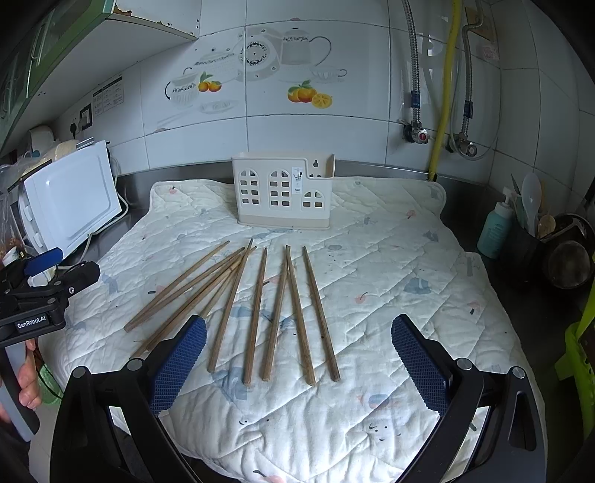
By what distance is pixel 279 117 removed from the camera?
46.1 centimetres

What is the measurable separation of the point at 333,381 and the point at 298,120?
502mm

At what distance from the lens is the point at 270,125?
474 millimetres

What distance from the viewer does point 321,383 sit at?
0.199 metres

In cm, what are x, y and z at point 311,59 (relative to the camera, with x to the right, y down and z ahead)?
(3.1, -42.6, 37.0)

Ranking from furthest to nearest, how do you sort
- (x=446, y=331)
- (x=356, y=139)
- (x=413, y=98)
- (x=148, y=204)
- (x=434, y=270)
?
(x=148, y=204) > (x=356, y=139) > (x=413, y=98) > (x=434, y=270) > (x=446, y=331)

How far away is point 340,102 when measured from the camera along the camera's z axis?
1.390ft

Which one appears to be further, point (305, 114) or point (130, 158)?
point (130, 158)

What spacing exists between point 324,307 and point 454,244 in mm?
332

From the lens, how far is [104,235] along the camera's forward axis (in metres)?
0.479

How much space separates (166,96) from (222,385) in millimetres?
659

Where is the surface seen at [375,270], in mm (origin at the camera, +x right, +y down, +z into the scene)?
(123, 28, 345)

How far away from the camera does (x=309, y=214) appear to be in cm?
43.8

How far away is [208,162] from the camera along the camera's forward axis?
528 millimetres

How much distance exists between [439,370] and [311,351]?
18.5 centimetres

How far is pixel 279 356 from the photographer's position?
8.91 inches

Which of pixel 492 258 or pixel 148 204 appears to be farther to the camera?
pixel 148 204
